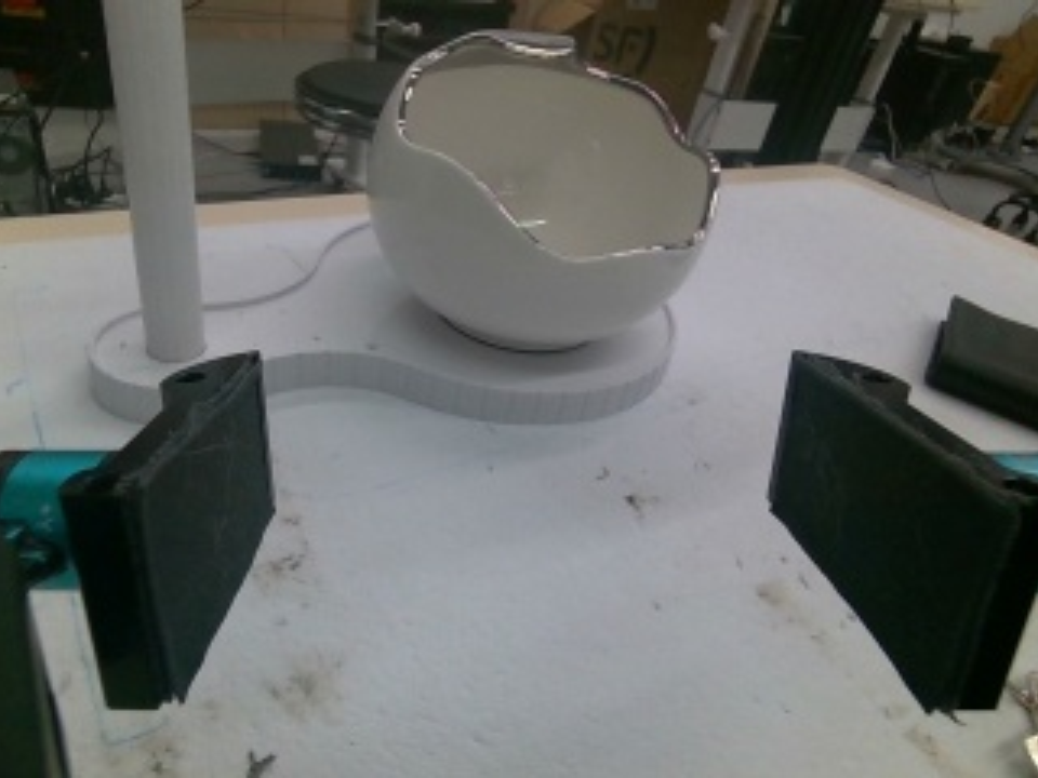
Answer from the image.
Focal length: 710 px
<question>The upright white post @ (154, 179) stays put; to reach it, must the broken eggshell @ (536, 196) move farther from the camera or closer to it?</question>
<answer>closer</answer>
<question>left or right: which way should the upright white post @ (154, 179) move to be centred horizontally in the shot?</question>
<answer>right</answer>
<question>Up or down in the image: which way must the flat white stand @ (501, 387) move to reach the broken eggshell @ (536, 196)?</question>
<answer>up</answer>
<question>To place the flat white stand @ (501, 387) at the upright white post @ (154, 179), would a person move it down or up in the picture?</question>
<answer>up</answer>
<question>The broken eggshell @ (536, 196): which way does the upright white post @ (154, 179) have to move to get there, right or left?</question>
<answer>right</answer>
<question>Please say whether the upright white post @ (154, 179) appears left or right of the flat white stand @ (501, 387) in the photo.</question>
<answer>left</answer>
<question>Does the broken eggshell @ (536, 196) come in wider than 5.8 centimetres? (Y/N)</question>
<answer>Y</answer>
